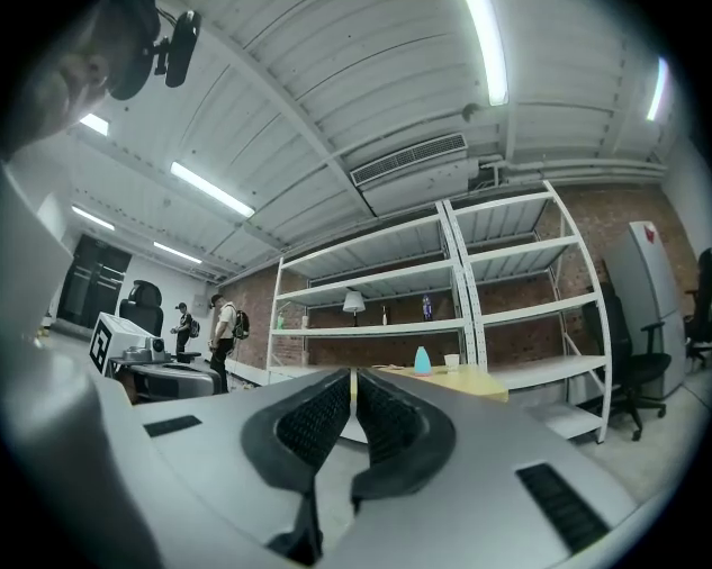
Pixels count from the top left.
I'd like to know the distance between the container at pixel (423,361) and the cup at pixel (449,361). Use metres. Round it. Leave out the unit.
0.12
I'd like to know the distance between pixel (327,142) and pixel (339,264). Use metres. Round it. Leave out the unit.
1.40
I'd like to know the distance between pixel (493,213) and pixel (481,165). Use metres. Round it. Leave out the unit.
0.74
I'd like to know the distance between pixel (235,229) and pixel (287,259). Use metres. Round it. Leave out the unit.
1.18
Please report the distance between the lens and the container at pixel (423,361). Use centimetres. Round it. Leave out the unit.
76
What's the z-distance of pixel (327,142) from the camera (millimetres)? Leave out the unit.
1493
